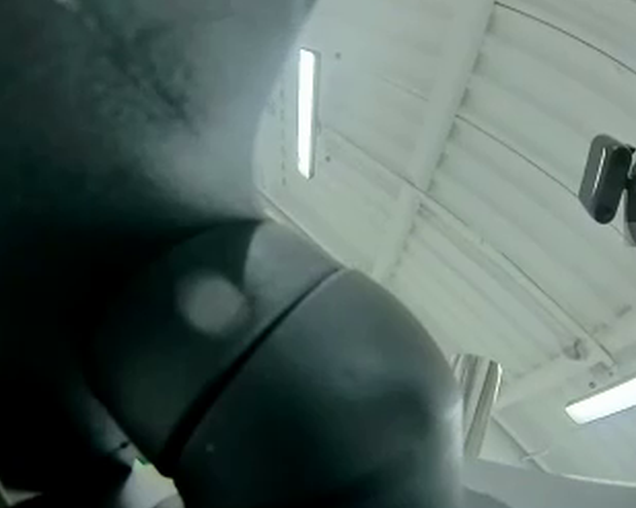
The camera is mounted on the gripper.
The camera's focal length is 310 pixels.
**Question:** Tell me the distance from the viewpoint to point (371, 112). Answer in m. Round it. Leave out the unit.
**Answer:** 2.33

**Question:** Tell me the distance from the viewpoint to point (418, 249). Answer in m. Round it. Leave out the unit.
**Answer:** 2.64

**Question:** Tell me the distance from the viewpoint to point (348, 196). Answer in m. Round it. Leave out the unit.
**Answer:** 3.10

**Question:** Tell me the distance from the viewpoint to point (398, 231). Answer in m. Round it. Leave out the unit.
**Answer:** 2.54

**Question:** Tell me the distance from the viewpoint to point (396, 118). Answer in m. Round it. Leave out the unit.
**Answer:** 2.17

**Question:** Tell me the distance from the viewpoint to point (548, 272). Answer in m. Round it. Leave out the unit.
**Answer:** 1.71

